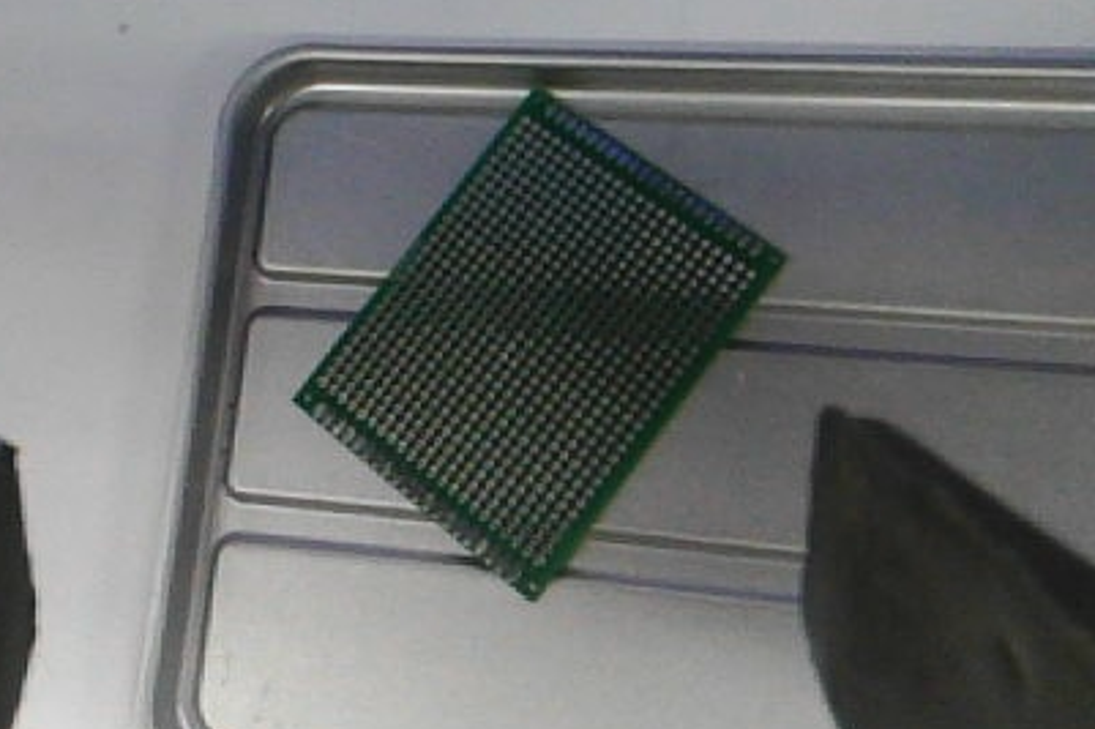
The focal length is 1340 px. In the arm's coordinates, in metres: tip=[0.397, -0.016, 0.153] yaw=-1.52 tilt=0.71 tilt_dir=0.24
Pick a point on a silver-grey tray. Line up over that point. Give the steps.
Silver-grey tray: at (1028, 241)
Going straight down, the gripper lands at: (544, 593)
Error right in the picture: about 0.091 m
Error up in the picture: about 0.059 m
Picture right, in the arm's axes = (cos(yaw), sin(yaw)) = (cos(-1.52), sin(-1.52)) = (0.051, -0.999)
Picture up, in the arm's axes = (-sin(yaw), cos(yaw)) = (0.999, 0.051)
Move = error right * picture right + error up * picture up = 0.091 * (0.051, -0.999) + 0.059 * (0.999, 0.051) = (0.064, -0.088) m
Target = tip + move = (0.397, -0.016) + (0.064, -0.088) = (0.461, -0.104) m
Length of the move = sqrt(0.064^2 + (-0.088)^2) = 0.109 m
Lined up before moving (within 0.02 m)? 0.109 >= 0.02, so no
